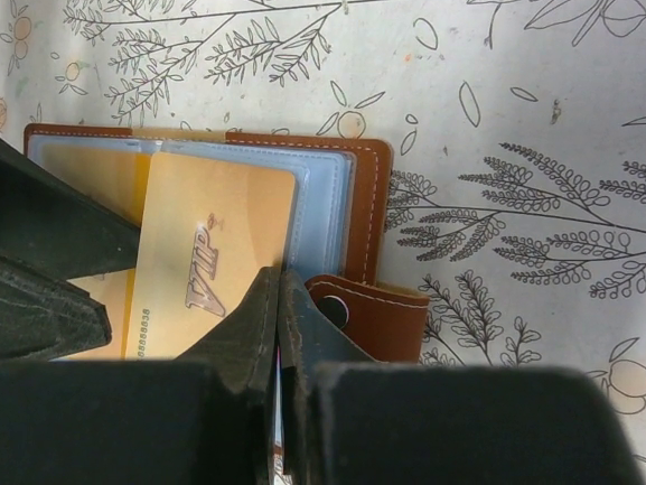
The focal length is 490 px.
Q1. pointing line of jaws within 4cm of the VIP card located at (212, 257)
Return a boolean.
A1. true

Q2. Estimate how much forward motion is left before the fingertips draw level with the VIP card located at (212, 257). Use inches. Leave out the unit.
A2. 0.5

